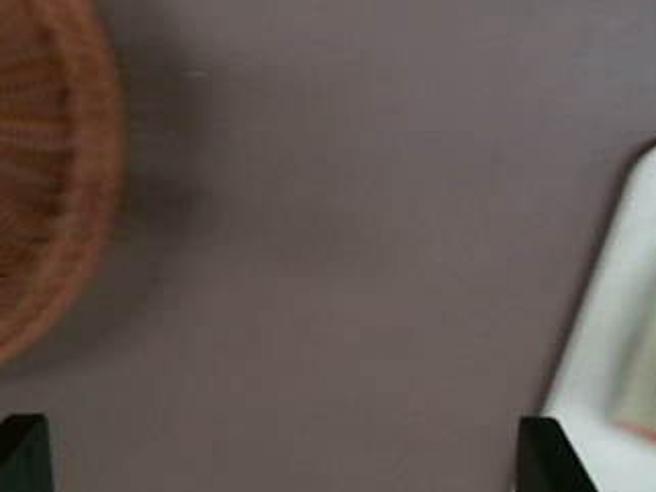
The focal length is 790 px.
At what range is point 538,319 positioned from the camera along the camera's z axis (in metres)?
0.466

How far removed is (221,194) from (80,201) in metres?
0.080

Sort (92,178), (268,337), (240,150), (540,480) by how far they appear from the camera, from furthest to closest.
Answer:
1. (268,337)
2. (240,150)
3. (92,178)
4. (540,480)

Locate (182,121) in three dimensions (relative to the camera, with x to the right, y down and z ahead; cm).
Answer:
(-8.2, -7.1, 44.6)

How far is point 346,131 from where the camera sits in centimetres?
44.3

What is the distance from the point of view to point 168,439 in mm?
500

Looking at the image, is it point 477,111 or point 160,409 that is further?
point 160,409

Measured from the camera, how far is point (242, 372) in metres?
0.486

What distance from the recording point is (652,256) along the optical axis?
448 millimetres

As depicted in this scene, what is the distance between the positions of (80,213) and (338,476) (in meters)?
0.225

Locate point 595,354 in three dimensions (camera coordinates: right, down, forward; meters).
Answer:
(0.156, 0.063, 0.465)

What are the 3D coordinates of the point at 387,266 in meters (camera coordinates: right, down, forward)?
(0.035, 0.011, 0.463)

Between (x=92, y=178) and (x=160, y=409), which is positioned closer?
(x=92, y=178)

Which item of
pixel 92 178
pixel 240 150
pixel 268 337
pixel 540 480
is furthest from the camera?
pixel 268 337

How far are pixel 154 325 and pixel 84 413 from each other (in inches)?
2.88

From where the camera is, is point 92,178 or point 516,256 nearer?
point 92,178

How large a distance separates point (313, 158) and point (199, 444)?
0.192 metres

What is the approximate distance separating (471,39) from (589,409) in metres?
0.228

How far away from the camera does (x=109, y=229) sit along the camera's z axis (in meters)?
0.467

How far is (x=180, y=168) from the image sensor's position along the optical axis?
454 millimetres

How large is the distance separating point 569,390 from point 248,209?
0.216 m

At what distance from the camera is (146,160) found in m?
0.453

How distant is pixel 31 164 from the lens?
0.450m
